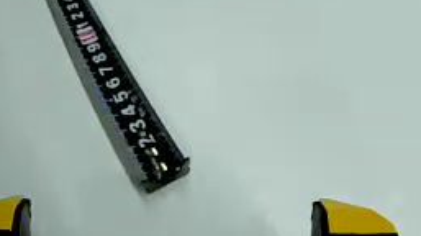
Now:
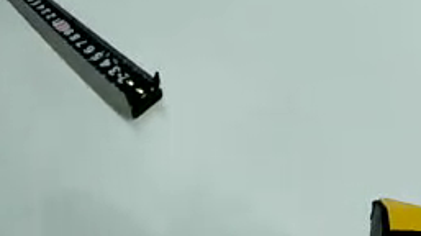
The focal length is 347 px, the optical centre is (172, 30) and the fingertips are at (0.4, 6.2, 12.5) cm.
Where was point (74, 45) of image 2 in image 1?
[83, 39]
